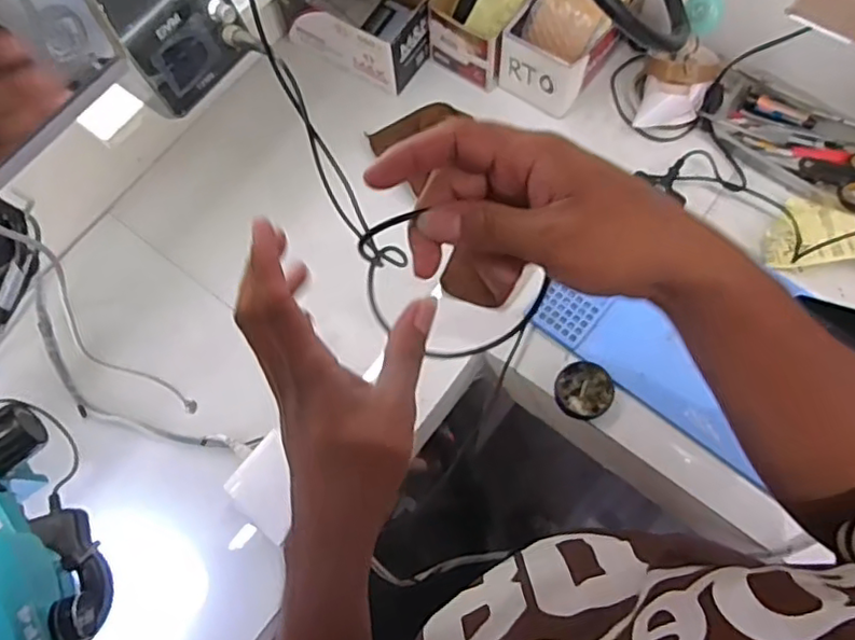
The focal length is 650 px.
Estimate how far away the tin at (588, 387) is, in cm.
71.7
